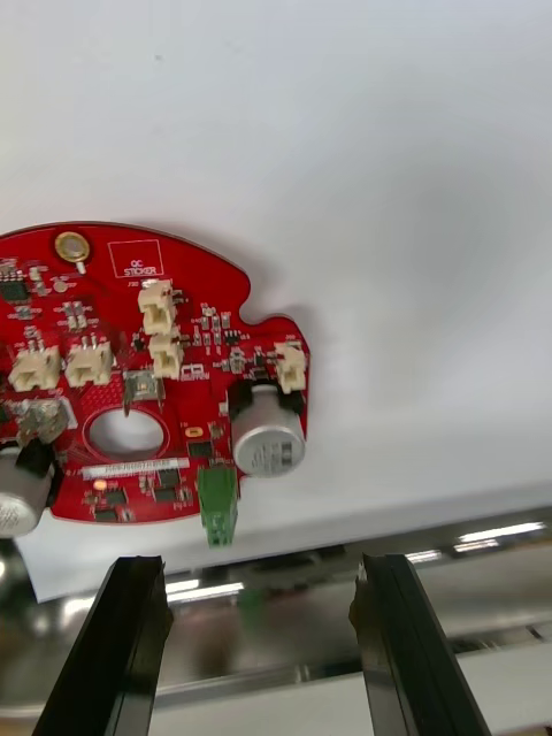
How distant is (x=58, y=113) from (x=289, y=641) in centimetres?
14.6

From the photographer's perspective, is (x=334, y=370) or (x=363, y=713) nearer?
(x=334, y=370)

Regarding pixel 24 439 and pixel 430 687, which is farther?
pixel 24 439

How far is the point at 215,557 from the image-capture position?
14.4 cm

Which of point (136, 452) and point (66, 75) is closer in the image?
point (66, 75)

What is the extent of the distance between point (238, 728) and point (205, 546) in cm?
11.0

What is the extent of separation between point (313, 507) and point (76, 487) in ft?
0.23

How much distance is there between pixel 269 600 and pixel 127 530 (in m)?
0.05

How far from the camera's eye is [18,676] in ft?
0.42

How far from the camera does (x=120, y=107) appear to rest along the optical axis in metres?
0.09

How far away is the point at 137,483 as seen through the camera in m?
0.12

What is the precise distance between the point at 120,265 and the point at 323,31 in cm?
6.0

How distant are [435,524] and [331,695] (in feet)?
0.32

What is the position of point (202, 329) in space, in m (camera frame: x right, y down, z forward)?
(-0.013, -0.006, 0.096)

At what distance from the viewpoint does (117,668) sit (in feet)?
0.24

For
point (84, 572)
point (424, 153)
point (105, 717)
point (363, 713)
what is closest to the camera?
point (105, 717)

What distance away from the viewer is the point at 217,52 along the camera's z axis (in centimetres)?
8.6

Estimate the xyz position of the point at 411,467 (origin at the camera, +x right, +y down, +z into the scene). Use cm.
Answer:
(4.4, 3.3, 13.6)

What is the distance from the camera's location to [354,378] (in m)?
0.12

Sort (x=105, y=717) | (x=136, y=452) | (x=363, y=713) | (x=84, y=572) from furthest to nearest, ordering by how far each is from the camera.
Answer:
(x=363, y=713) → (x=84, y=572) → (x=136, y=452) → (x=105, y=717)

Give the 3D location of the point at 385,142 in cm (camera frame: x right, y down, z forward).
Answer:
(2.6, -4.6, 9.6)

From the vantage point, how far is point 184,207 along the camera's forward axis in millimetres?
97

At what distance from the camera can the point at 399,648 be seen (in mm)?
76
